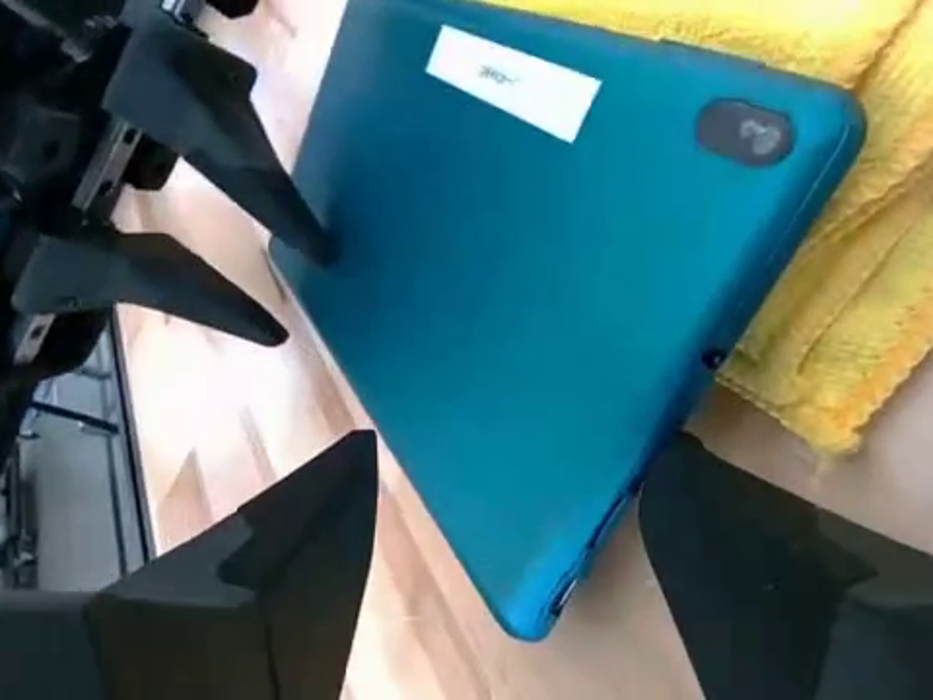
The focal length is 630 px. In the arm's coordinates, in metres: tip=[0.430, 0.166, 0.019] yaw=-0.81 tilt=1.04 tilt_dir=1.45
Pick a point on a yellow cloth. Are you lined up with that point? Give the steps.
Yellow cloth: at (906, 240)
Going straight down, the gripper lands at: (522, 461)
Error right in the image ≈ 0.060 m
Error up in the image ≈ 0.026 m
Image right, in the arm's axes = (cos(yaw), sin(yaw)) = (cos(-0.81), sin(-0.81)) = (0.689, -0.724)
Image up, in the arm's axes = (-sin(yaw), cos(yaw)) = (0.724, 0.689)
Move = error right * image right + error up * image up = 0.060 * (0.689, -0.724) + 0.026 * (0.724, 0.689) = (0.060, -0.026) m
New position = tip + move = (0.430, 0.166) + (0.060, -0.026) = (0.490, 0.140) m
Length of the move = sqrt(0.060^2 + (-0.026)^2) = 0.065 m
Lined up (within 0.02 m)? 0.065 >= 0.02, so no
